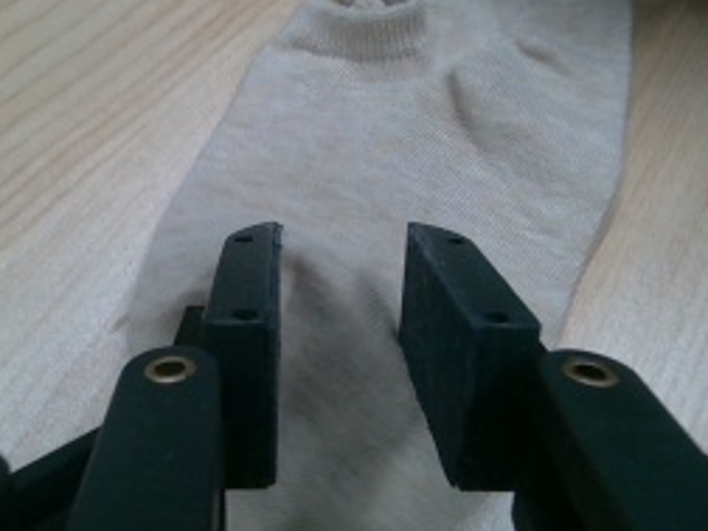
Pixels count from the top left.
Which is closest to the camera between the point at column 26, row 358 and the fabric at column 420, row 113?
point at column 26, row 358

Estimate the real-world distance between the point at column 462, row 1 and the point at column 141, row 4. Report lengths in cm. Leave out the unit.
8.5

How far away does the point at column 391, row 139 sit from the point where this was shot? Report lengths in cm. Leave out the unit.
13.0

